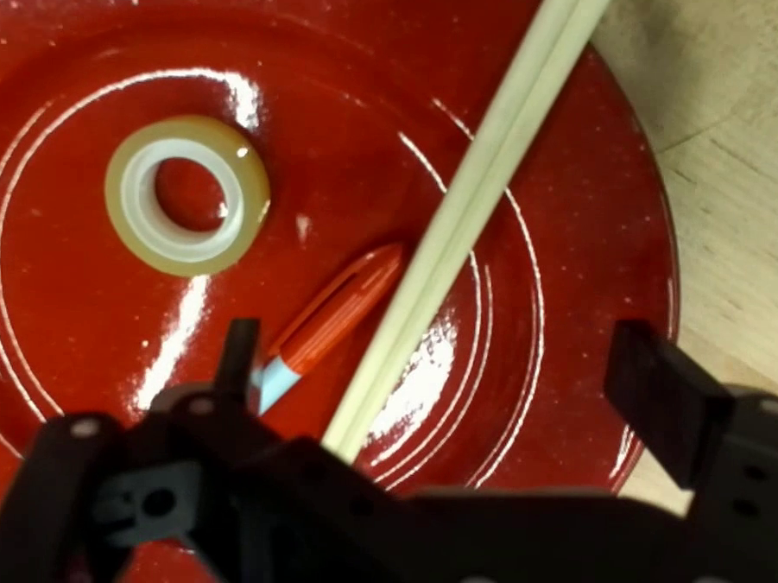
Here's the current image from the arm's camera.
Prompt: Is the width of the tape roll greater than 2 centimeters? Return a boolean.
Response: true

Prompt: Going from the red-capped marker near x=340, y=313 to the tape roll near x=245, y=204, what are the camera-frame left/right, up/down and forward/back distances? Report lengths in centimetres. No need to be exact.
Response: left: 3, up: 3, back: 1

